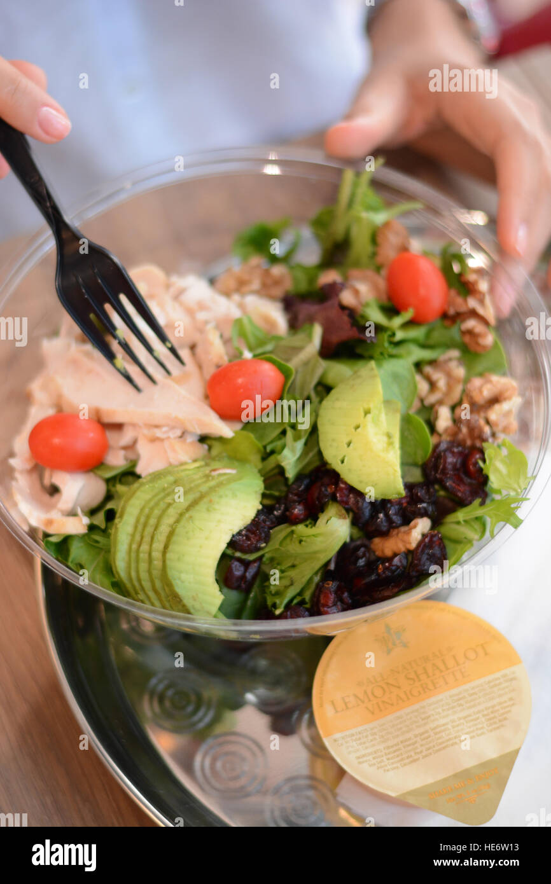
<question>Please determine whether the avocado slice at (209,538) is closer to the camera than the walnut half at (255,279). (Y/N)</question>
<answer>Y</answer>
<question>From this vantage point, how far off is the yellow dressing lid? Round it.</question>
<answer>11 inches</answer>
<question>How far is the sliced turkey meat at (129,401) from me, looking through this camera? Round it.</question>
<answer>12 inches</answer>
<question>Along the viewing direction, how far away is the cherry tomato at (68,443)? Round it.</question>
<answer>12 inches</answer>
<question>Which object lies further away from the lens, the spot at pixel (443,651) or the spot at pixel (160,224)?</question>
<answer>The spot at pixel (160,224)</answer>
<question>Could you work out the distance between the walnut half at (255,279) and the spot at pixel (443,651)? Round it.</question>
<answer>7 inches</answer>
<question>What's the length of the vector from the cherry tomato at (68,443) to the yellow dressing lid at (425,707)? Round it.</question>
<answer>6 inches</answer>
